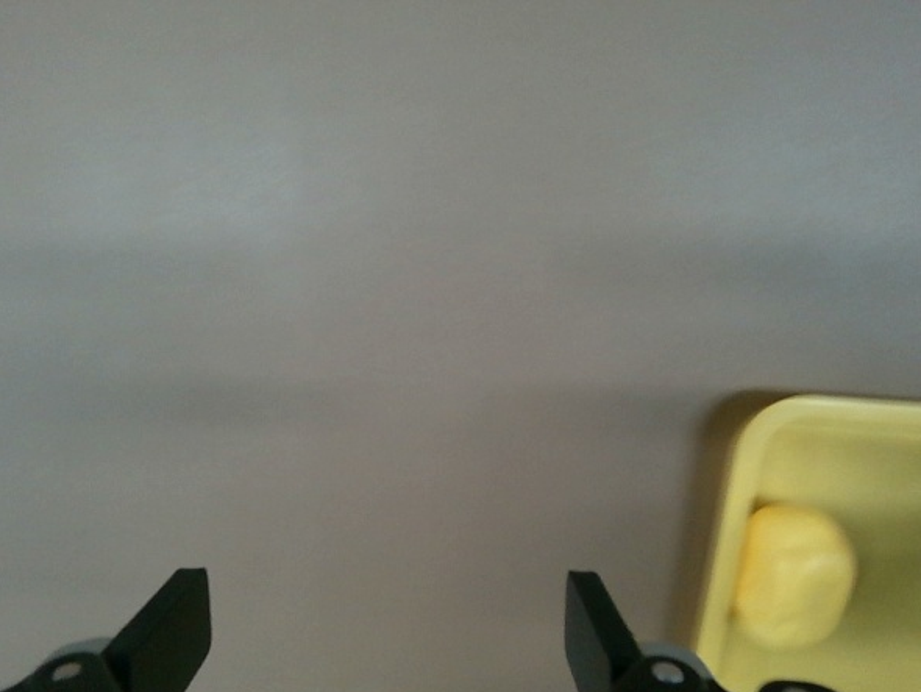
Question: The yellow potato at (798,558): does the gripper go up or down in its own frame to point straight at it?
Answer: Shift down.

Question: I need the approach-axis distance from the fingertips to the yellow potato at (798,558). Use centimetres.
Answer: 19.2 cm in the pointing direction.

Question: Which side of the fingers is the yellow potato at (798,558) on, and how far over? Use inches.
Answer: Just about 9.2 in to the right.

